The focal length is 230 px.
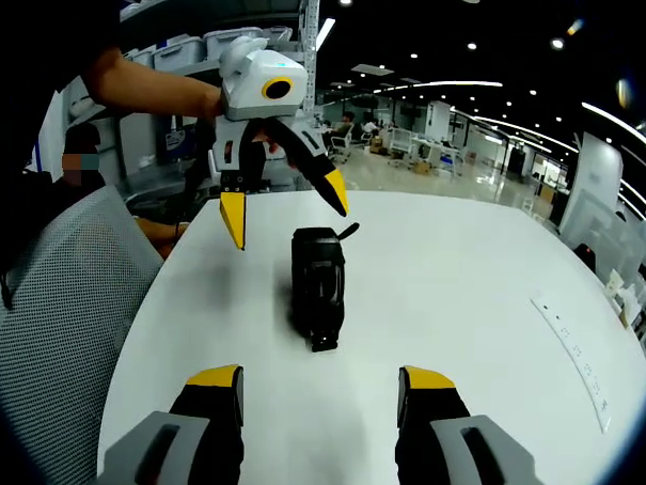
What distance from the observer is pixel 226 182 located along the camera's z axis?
0.600 ft

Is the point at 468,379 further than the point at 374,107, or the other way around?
the point at 374,107

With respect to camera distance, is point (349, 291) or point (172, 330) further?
point (349, 291)

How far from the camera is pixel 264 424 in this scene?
12.7 cm

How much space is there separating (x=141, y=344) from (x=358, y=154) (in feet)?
17.41

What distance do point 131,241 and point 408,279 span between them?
15.74 inches

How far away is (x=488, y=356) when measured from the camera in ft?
0.57

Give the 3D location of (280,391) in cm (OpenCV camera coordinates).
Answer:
(-3.5, 12.2, 15.4)

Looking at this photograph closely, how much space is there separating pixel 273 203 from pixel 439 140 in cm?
567.5

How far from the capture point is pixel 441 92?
4.21 m

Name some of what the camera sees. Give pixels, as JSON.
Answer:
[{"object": "mesh chair", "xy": [52, 307]}]

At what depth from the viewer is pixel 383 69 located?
13.677 ft

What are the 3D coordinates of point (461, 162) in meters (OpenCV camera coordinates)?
(3.177, -1.890, 4.277)

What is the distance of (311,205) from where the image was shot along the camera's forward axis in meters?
0.49

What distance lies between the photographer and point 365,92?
487.6 cm

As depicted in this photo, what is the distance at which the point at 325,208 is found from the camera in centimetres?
47.5

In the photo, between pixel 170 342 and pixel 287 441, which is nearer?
pixel 287 441

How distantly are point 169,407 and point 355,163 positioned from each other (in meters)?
4.43
